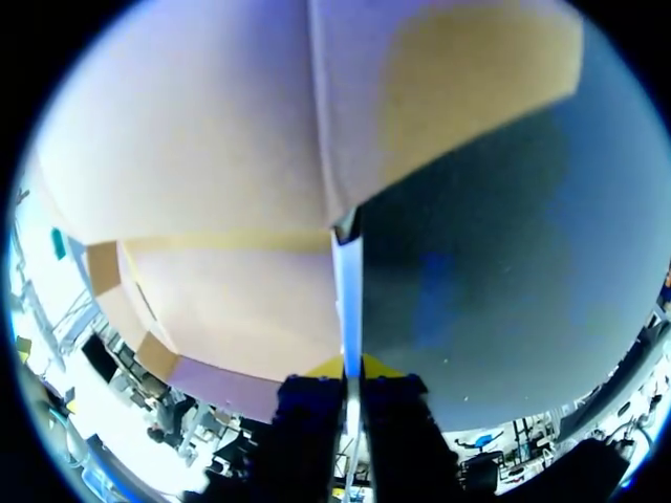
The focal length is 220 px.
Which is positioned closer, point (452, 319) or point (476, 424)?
point (452, 319)

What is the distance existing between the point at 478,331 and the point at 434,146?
0.096 m

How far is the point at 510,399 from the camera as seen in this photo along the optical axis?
0.141 metres

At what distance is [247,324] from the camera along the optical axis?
123mm

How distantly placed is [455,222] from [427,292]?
0.035 m

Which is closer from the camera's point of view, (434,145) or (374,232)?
(434,145)

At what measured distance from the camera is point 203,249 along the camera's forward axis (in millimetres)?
100

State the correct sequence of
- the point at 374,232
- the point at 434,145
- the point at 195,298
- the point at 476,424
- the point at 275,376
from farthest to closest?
the point at 476,424 → the point at 275,376 → the point at 195,298 → the point at 374,232 → the point at 434,145

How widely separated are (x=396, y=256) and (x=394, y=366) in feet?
0.245

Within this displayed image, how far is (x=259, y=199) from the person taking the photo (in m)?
0.082

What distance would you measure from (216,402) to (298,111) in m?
0.206

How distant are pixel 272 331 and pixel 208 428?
3.751m

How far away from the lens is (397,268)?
0.093 metres

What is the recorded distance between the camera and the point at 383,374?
80 mm

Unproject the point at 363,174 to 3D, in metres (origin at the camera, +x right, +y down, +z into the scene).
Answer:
(0.005, -0.034, 0.074)

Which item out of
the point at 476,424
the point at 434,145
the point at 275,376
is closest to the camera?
the point at 434,145

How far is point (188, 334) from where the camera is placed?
14.6 cm

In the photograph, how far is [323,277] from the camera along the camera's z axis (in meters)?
0.100

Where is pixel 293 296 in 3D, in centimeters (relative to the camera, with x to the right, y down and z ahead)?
(-2.9, 1.3, 10.7)

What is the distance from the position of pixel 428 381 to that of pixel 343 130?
152mm

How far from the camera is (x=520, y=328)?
3.89 inches

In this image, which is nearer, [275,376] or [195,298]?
[195,298]

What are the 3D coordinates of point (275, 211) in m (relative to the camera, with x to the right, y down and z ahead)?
(-0.031, -0.024, 0.085)
